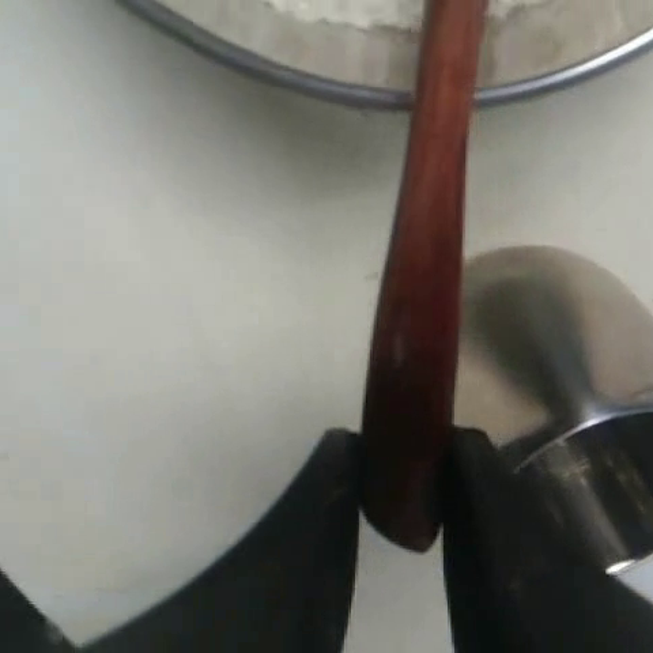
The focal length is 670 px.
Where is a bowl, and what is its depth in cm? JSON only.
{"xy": [304, 71], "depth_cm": 9.9}
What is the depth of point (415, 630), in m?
0.326
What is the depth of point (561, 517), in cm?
18.9
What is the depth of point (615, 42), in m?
0.105
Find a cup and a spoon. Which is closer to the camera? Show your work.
Cup: at (574, 342), depth ≈ 16.0 cm
Spoon: at (425, 245), depth ≈ 10.0 cm
Depths: 10.0 < 16.0
Closer to the camera: spoon
